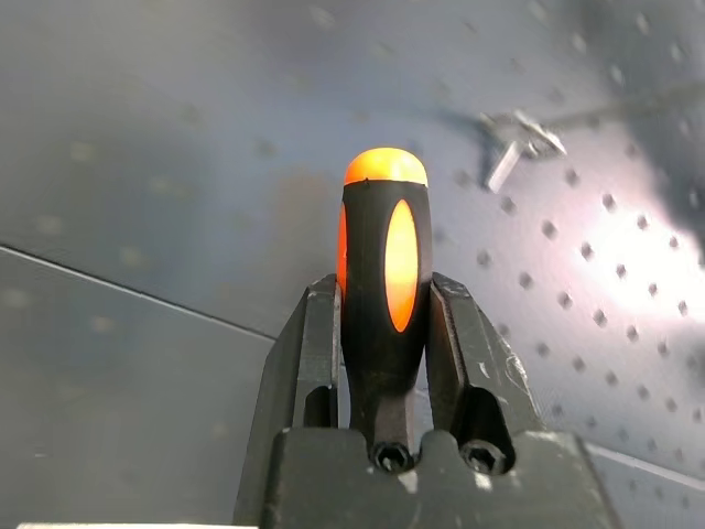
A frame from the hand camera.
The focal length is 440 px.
Q1. The metal hook @ (509, 142) vs the screwdriver @ (382, 266), which is nearer the lens?
A1. That would be the screwdriver.

Q2. Is point (327, 406) in front of point (429, 320), as seen from the camera?
A2. yes

Q3. What's the distance to point (650, 352) from the camera position? Round it.
A3. Around 0.23m.

Q4. Quick check: how far is the screwdriver @ (382, 266) from point (650, 352)? Round it.
A4. Best guess: 0.20m.

Q5. From the camera, how far is point (451, 87)? Round it.
A5. Somewhere near 0.17m.

Q6. What is the direct line distance between point (659, 75) and the metal hook @ (509, 142)? Round it.
A6. Looks like 0.09m.

